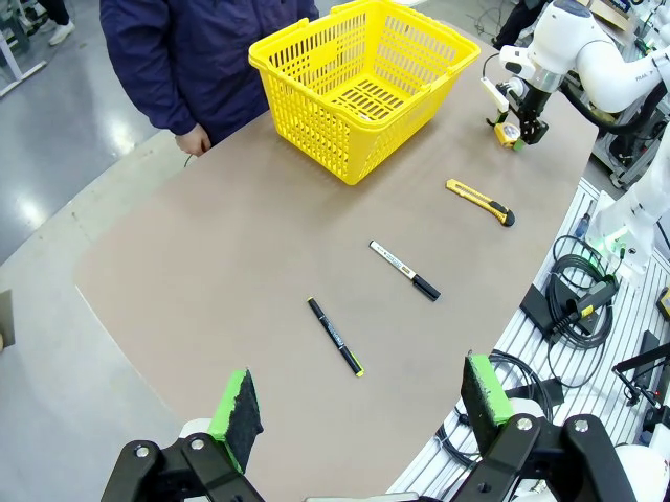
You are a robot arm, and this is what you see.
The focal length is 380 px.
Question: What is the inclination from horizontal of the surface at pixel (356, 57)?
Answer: Approx. 83°

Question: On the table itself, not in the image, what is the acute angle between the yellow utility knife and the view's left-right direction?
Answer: Approx. 34°

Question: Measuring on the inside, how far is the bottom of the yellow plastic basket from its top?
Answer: Approx. 18.4 centimeters

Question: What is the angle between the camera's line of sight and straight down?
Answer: Approx. 27°

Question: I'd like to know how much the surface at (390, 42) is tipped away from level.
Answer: Approx. 85°

